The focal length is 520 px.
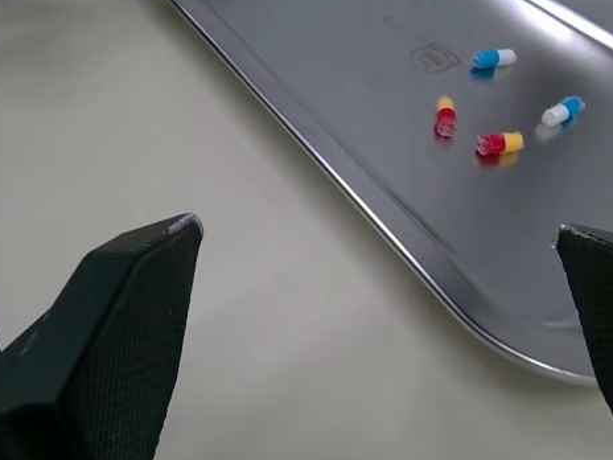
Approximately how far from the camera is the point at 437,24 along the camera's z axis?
0.262 m

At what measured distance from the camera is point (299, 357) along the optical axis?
15.6 cm

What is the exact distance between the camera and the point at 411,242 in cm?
15.5

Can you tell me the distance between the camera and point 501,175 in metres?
0.201

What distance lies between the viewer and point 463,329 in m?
0.161

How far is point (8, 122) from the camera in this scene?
0.707ft

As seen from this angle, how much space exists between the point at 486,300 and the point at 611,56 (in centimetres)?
18.6

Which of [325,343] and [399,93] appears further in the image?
[399,93]

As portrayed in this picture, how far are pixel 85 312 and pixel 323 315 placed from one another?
10.5 cm

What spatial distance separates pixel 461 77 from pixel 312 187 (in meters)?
0.100

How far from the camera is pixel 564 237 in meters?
0.098

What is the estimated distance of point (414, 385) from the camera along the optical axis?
0.496 feet

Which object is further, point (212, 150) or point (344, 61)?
point (344, 61)

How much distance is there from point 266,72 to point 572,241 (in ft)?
0.474

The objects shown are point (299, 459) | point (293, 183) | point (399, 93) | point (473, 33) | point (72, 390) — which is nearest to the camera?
point (72, 390)

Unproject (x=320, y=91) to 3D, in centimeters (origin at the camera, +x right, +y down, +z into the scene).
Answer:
(0.6, -6.2, 22.8)

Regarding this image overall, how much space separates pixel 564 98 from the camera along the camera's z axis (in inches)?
9.04

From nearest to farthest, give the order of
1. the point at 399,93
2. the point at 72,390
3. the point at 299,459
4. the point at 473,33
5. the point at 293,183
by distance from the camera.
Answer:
1. the point at 72,390
2. the point at 299,459
3. the point at 293,183
4. the point at 399,93
5. the point at 473,33

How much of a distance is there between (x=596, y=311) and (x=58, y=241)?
165 millimetres

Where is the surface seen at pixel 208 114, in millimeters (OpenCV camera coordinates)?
(-42, -49, 219)

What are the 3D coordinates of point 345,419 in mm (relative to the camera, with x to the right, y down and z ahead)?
(11, 53, 146)

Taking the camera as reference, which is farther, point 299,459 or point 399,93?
point 399,93
